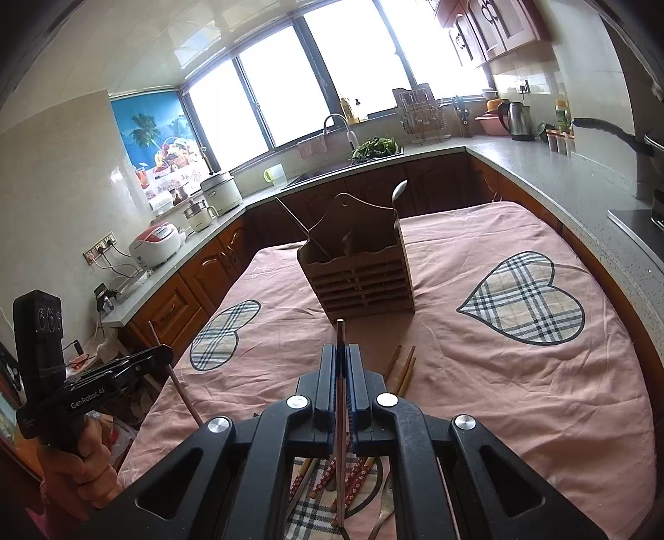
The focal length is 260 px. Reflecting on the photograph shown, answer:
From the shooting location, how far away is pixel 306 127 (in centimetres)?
187.8

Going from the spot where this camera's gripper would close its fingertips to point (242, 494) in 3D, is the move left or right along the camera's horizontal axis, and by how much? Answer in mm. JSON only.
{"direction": "left", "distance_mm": 23}

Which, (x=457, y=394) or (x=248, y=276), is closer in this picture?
(x=457, y=394)

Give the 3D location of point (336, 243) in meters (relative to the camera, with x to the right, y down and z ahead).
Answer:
(-0.002, -0.065, 0.393)

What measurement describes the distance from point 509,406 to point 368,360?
193 mm

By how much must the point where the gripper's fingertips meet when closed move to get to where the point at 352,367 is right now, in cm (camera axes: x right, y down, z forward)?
(0.5, -0.3, -2.9)

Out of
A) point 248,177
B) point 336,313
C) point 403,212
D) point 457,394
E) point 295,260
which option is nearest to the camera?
point 457,394

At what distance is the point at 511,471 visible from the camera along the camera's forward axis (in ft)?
0.139

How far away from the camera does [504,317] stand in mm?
296

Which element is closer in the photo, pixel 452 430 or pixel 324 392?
pixel 452 430

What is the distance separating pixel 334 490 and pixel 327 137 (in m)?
1.999

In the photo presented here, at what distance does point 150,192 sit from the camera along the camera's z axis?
4.967 feet

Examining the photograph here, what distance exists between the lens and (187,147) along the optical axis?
1.874 metres

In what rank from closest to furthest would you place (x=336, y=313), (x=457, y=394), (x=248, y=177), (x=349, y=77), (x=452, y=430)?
1. (x=452, y=430)
2. (x=457, y=394)
3. (x=336, y=313)
4. (x=349, y=77)
5. (x=248, y=177)

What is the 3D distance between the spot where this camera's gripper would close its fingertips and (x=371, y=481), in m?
0.177

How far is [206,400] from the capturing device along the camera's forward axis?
354 mm

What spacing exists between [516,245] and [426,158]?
99.3cm

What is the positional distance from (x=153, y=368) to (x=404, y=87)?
7.149 ft

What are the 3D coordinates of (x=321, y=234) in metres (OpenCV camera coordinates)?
(-0.025, -0.079, 0.394)

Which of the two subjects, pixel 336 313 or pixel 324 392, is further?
pixel 336 313

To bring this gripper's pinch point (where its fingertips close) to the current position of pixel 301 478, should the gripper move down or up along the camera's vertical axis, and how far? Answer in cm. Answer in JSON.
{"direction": "down", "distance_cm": 17.4}

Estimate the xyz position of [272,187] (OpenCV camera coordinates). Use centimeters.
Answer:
(-52.0, -78.6, 190.7)

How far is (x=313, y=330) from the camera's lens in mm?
422

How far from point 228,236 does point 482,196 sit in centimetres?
143.6

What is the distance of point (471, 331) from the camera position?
305mm

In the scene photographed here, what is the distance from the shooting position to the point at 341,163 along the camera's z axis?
5.473 feet

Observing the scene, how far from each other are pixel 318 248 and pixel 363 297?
103 millimetres
